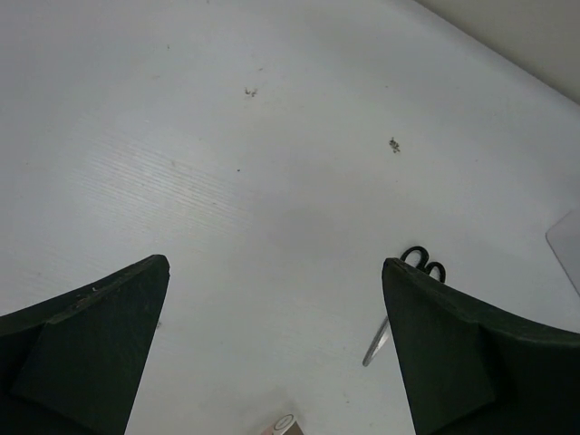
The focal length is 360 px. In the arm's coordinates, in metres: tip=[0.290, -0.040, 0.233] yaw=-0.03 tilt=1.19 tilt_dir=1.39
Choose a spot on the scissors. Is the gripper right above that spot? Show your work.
Scissors: at (379, 343)
Where the gripper would land: (202, 298)
Gap right in the picture ≈ 0.196 m
Gap up in the picture ≈ -0.044 m
Picture right, in the arm's axes = (cos(yaw), sin(yaw)) = (cos(-0.03), sin(-0.03)) = (1.000, -0.030)
Picture up, in the arm's axes = (-sin(yaw), cos(yaw)) = (0.030, 1.000)
Move = gap right × picture right + gap up × picture up = 0.196 × (1.000, -0.030) + (-0.044) × (0.030, 1.000) = (0.195, -0.050) m
Goal = tip + move = (0.290, -0.040) + (0.195, -0.050) = (0.485, -0.090) m
Length of the move = √(0.195² + (-0.050)²) = 0.201 m
Lined up (within 0.02 m)? 0.201 ≥ 0.02, so no
